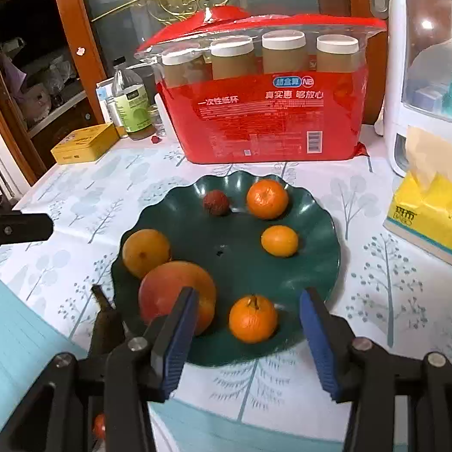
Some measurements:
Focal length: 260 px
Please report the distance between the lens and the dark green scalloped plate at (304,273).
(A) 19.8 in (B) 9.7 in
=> (B)
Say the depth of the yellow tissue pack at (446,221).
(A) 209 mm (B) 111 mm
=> (A)
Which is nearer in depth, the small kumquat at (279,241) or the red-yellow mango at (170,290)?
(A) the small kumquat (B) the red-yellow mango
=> (B)
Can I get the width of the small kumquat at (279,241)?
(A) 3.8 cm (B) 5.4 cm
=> (A)
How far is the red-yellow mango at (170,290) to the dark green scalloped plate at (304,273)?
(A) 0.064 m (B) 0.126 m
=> (B)
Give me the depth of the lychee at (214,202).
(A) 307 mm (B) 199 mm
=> (A)
